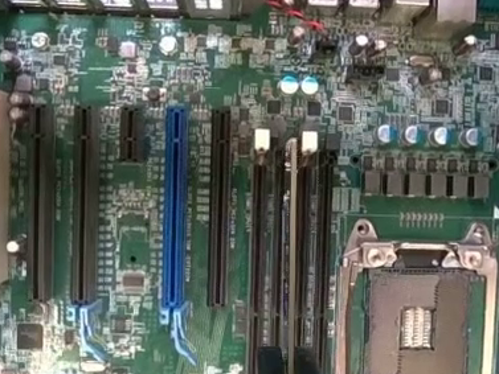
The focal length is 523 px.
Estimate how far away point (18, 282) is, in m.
0.242
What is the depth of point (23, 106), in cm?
23.2
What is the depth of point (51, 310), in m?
0.243
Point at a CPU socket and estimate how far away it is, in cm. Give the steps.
Position in the image: (420, 319)
Endpoints: (339, 304), (496, 312)
Apparent span = √((496 − 339)² + (312 − 304)²) = 157 px
True span ≈ 7.7 cm
Depth = focal length × true span / apparent span = 523 × 7.7 / 157 = 25.7 cm
